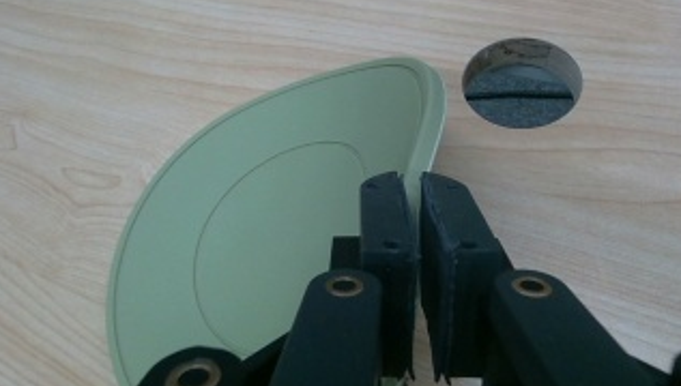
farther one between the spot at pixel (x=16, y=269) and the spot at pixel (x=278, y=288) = spot at pixel (x=16, y=269)
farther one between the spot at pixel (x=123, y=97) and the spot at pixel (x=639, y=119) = spot at pixel (x=123, y=97)
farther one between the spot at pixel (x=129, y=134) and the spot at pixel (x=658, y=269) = spot at pixel (x=129, y=134)
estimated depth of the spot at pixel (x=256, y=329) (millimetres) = 170
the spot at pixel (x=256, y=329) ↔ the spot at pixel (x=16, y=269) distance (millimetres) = 123
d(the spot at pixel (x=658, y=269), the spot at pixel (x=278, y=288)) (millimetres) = 133
